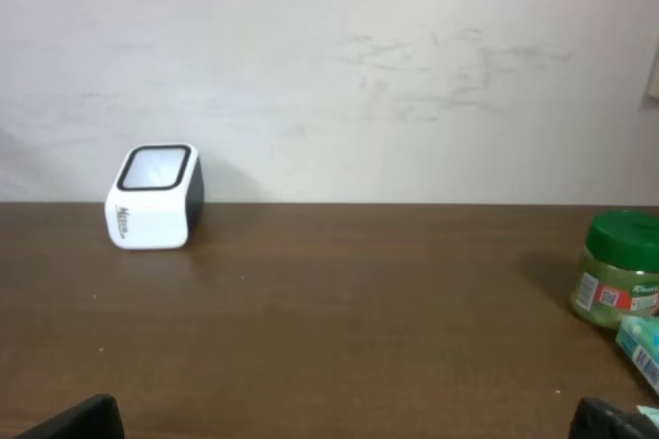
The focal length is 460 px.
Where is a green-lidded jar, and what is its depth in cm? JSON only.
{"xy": [634, 240], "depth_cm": 34.8}
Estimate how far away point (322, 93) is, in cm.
56.4
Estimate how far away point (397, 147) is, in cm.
59.2
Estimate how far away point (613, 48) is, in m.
0.520
